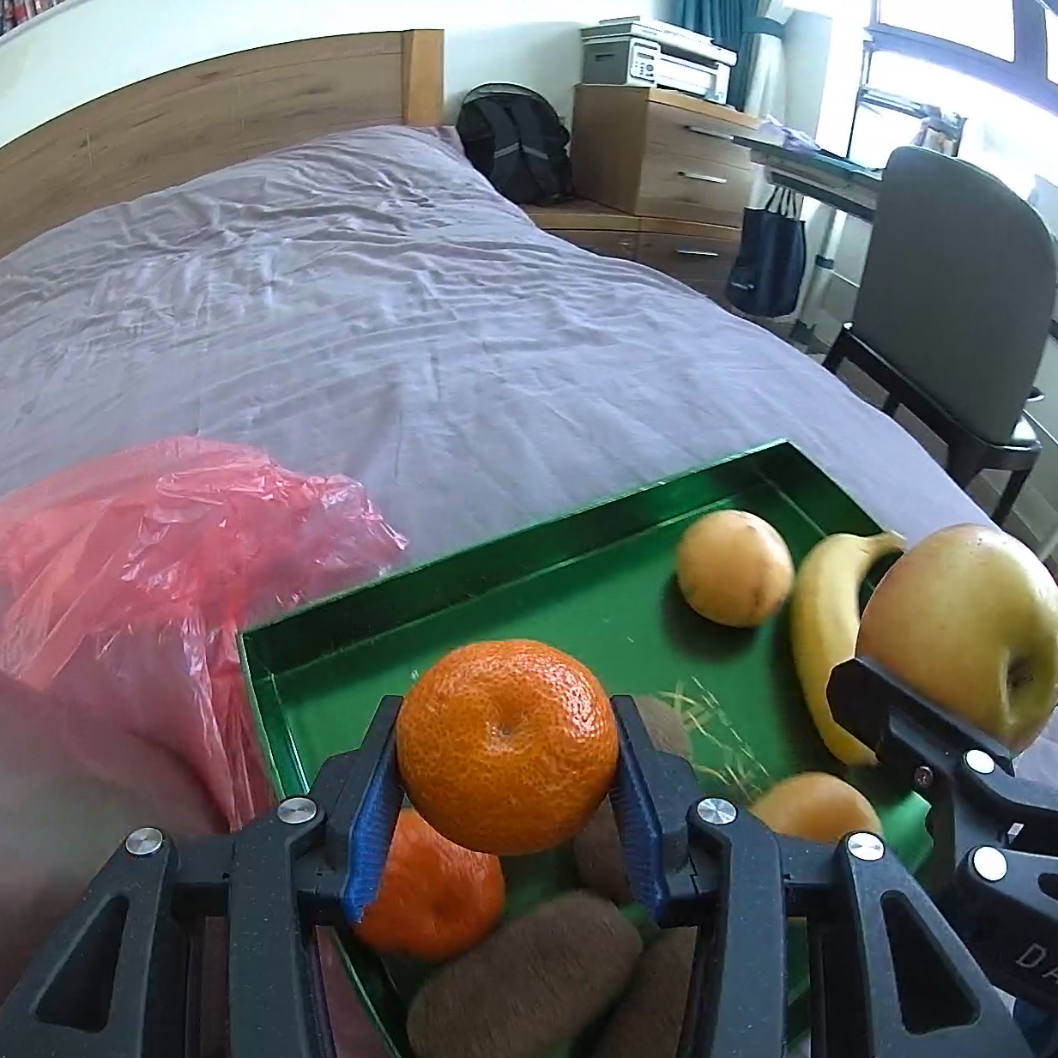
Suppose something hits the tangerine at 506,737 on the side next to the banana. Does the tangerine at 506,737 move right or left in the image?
Left
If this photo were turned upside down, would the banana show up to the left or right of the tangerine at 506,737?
Left
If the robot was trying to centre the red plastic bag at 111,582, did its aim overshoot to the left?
No
